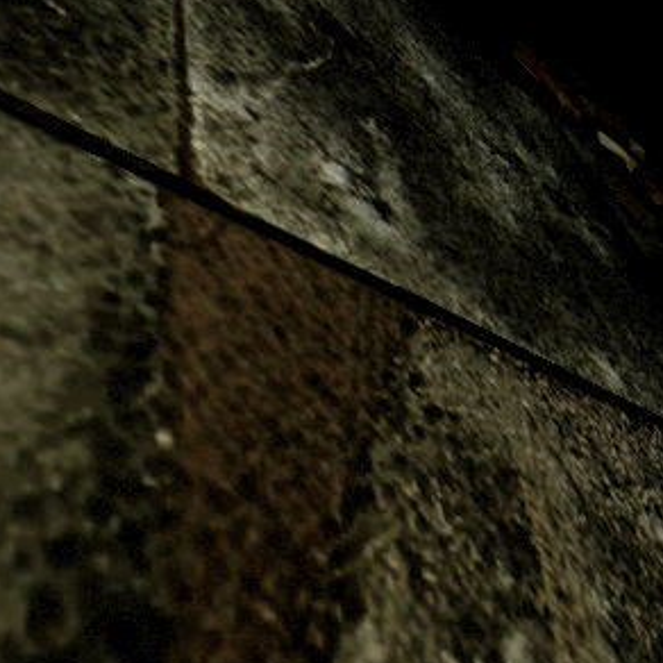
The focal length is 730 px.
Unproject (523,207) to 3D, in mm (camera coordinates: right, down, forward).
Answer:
(1224, -783, 4597)

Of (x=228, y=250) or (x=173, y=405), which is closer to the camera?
(x=173, y=405)

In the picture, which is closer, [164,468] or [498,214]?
[164,468]

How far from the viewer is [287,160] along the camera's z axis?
285cm

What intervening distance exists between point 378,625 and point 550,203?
13.3ft

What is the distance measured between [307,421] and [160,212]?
2.43 feet

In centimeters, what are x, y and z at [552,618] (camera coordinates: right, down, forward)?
(67, 87, 215)

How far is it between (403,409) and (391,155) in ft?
5.67

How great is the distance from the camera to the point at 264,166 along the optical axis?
8.83 feet

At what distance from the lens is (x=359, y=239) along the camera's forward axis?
2.84 m

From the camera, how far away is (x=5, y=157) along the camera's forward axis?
1.85 m

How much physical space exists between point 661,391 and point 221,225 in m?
3.05

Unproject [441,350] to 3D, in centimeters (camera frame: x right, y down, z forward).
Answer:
(42, 7, 272)

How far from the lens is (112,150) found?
2171mm

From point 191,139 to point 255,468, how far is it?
1.25 metres

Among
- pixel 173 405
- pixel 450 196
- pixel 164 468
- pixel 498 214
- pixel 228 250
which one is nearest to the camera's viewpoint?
pixel 164 468

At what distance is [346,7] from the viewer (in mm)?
4686

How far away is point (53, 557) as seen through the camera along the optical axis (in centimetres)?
130

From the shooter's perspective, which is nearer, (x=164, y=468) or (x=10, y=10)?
(x=164, y=468)

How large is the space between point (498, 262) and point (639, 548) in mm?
1548

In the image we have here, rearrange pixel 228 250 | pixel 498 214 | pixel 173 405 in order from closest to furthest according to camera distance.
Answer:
pixel 173 405, pixel 228 250, pixel 498 214

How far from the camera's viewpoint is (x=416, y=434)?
7.45 feet

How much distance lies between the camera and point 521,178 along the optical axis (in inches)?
197
